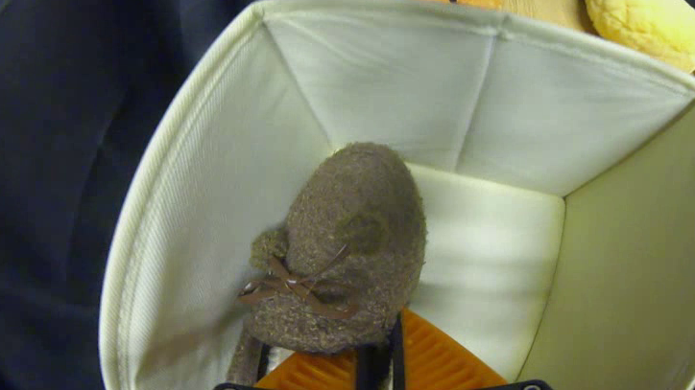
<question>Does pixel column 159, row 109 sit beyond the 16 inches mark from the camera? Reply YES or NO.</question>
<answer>YES</answer>
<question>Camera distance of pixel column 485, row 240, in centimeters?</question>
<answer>Its depth is about 21 centimeters.</answer>
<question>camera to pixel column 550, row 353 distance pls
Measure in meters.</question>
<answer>About 0.15 meters.</answer>
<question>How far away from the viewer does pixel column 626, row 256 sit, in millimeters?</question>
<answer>The camera is 109 millimeters from pixel column 626, row 256.</answer>
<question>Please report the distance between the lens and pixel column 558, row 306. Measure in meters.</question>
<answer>Roughly 0.16 meters.</answer>
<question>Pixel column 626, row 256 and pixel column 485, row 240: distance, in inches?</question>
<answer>Best guess: 4 inches.</answer>
